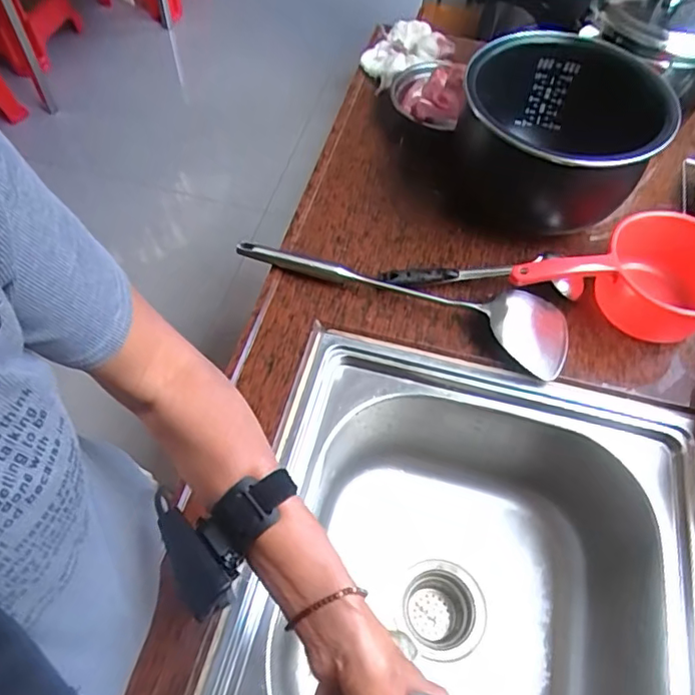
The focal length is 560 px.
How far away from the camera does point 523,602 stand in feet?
2.22

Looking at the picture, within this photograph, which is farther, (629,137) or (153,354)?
(629,137)

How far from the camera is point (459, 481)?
29.08 inches

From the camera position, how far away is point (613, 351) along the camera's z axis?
24.60 inches

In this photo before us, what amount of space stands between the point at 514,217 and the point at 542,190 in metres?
0.09

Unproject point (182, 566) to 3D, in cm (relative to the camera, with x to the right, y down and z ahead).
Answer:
(-10.7, 14.3, 36.6)

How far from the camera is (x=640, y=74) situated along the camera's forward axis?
0.65m

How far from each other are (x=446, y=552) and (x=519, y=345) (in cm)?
28.4

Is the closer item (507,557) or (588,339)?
(588,339)

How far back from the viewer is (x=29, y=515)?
0.819 ft

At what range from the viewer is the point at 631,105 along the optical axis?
0.70 meters

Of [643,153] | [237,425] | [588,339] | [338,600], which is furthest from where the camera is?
[588,339]

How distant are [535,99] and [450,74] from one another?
0.459 feet

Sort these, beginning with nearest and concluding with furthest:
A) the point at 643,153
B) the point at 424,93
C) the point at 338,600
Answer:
1. the point at 338,600
2. the point at 643,153
3. the point at 424,93

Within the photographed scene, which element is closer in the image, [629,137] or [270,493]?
[270,493]

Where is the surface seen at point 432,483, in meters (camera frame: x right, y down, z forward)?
(0.110, 0.177, 0.732)

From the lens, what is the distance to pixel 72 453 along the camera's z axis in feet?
0.90

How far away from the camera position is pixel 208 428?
36.6cm

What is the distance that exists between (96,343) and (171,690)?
0.975 ft

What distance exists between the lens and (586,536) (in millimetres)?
653

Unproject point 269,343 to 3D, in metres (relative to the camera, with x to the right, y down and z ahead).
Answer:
(-0.084, -0.004, 0.609)

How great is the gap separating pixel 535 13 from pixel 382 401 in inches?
22.66

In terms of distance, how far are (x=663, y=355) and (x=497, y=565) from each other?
31.9 centimetres
